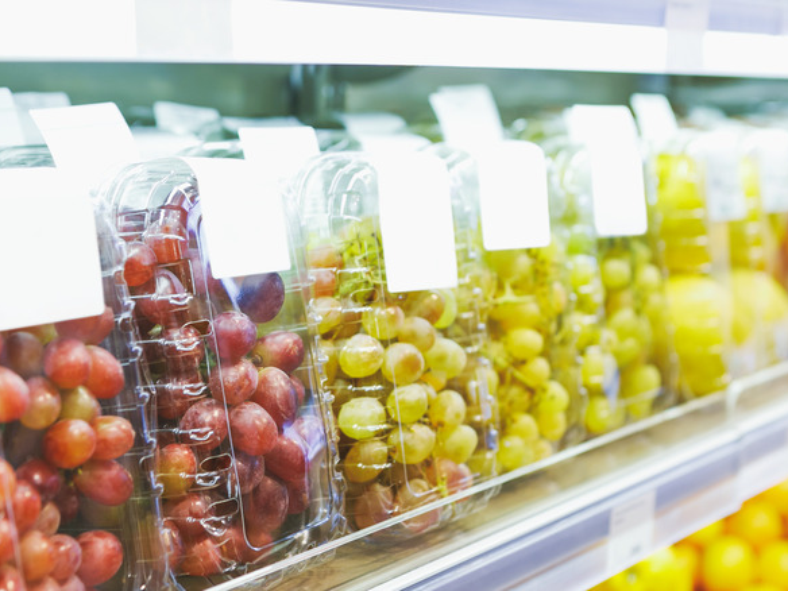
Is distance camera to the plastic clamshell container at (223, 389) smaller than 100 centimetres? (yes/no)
yes
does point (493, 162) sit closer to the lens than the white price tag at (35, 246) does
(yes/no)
no
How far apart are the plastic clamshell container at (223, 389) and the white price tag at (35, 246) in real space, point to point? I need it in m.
Best guess: 0.119 metres.
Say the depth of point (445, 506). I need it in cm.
70.1 centimetres.
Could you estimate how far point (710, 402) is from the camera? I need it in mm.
Approximately 921 millimetres.
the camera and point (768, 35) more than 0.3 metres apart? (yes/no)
yes
